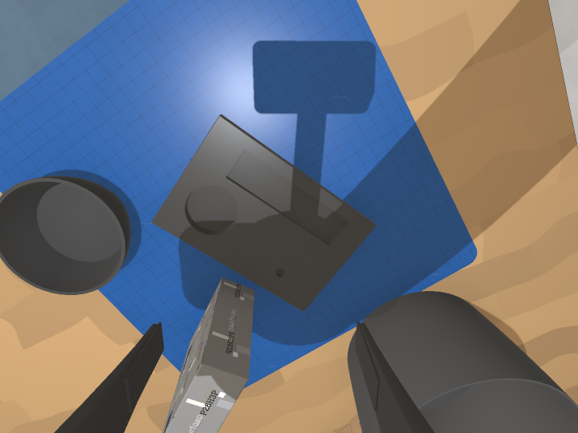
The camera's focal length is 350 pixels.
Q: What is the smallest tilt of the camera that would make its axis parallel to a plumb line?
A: 20°
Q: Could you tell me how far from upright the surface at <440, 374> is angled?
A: 1°
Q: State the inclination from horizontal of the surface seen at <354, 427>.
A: 90°
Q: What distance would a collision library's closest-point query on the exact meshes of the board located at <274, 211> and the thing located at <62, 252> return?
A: 1.6 centimetres
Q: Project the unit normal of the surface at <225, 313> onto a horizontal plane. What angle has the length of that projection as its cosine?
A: 0°
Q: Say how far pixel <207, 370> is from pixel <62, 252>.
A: 17.6 centimetres
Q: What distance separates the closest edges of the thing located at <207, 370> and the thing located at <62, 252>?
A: 7.9 centimetres
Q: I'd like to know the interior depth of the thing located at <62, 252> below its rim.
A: 3.5 centimetres
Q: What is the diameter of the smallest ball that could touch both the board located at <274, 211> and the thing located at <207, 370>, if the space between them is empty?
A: 1.2 centimetres
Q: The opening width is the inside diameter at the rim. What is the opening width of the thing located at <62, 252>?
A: 9.0 centimetres
